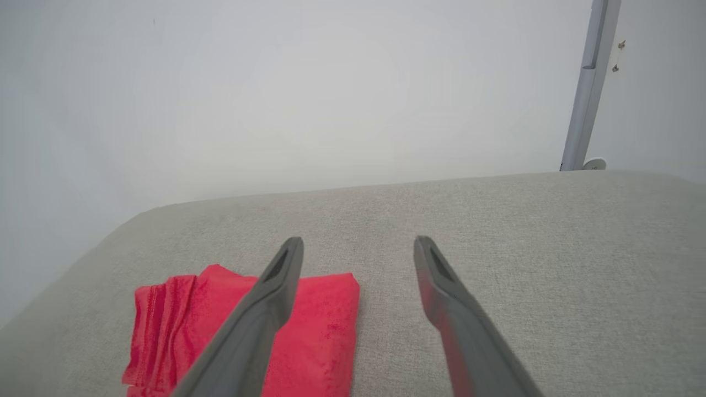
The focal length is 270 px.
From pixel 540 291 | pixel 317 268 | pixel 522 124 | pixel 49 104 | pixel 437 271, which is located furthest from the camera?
pixel 49 104

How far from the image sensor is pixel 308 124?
611 mm

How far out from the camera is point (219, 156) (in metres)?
0.716

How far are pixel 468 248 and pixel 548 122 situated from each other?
372mm

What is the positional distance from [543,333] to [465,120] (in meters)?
0.419

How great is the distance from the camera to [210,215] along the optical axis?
53.1 centimetres

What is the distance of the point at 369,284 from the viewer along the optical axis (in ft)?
0.981

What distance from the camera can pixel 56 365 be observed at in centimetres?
32.9

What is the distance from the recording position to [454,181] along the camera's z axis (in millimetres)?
436

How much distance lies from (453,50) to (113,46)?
2.367 feet

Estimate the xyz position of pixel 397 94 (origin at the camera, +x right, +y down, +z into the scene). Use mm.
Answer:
(90, -206, 535)

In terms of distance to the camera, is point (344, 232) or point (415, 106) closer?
point (344, 232)

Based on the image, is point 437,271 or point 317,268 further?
point 317,268

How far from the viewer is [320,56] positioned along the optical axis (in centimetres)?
51.9

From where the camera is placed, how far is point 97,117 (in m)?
0.716

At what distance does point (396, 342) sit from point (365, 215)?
0.190m

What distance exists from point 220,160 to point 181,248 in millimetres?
330

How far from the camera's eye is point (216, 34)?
527 mm

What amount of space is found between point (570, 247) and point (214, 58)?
0.679 m

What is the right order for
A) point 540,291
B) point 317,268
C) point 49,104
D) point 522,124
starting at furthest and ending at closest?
point 49,104 → point 522,124 → point 317,268 → point 540,291

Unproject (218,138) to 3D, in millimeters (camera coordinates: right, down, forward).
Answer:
(-334, -153, 681)

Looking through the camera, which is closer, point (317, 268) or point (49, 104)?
point (317, 268)

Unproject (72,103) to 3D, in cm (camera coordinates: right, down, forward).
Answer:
(-75.6, -26.0, 70.5)
